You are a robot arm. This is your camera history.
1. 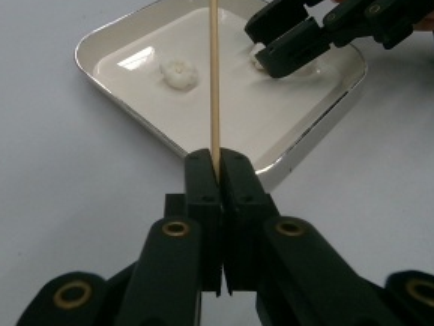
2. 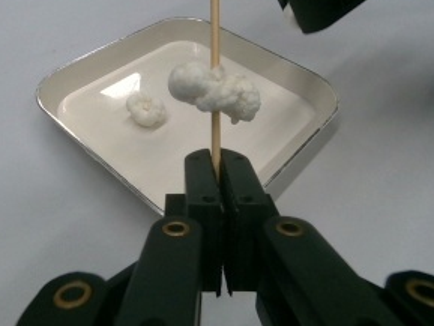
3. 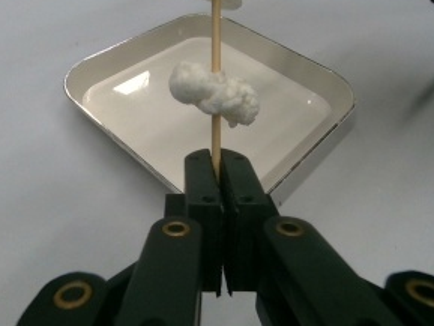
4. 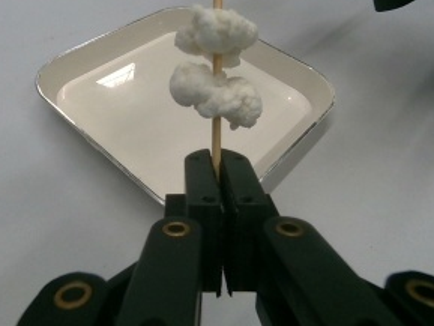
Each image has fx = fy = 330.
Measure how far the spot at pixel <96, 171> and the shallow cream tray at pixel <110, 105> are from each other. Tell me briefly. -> 51 mm or so.
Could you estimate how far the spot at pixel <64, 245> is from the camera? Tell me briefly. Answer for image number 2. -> The spot at pixel <64, 245> sits about 147 mm away.
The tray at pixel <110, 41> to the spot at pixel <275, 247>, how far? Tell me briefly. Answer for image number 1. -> Just about 204 mm.
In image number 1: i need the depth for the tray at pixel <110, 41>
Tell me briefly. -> Looks like 219 mm.
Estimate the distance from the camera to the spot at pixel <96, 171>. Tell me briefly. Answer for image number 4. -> Around 173 mm.
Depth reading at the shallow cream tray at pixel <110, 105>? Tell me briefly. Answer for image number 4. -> Its depth is about 203 mm.
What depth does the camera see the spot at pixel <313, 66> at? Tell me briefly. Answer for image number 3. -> Around 240 mm.
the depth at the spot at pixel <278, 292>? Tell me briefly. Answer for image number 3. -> About 67 mm.
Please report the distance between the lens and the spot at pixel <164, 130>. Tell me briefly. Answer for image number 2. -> It's about 200 mm away.
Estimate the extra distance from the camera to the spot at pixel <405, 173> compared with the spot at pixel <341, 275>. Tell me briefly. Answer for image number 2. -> Just about 149 mm.
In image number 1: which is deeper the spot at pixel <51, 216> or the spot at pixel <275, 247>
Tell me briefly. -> Looks like the spot at pixel <51, 216>.
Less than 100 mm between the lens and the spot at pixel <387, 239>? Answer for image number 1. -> no
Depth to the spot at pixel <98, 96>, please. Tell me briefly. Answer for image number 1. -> It's about 202 mm away.
